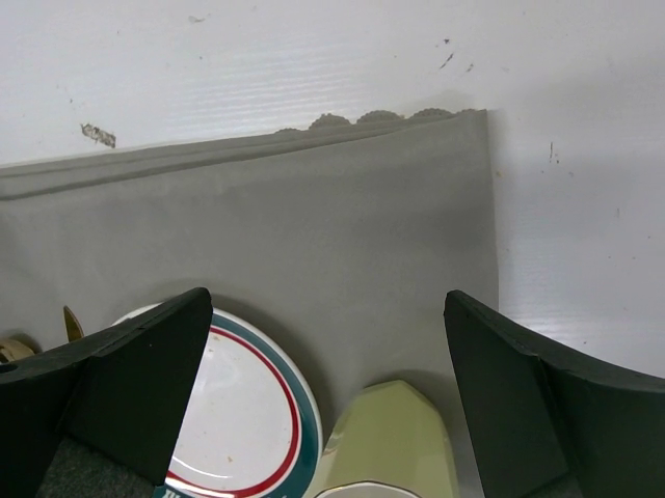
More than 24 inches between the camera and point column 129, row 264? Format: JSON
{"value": false}

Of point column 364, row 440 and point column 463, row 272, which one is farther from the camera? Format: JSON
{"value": "point column 463, row 272"}

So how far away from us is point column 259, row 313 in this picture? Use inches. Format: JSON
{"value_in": 12.0}

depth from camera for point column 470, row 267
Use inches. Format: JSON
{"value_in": 10.2}

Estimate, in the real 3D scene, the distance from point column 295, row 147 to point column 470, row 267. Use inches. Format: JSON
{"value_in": 5.3}

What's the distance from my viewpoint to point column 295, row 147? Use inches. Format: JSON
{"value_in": 10.3}

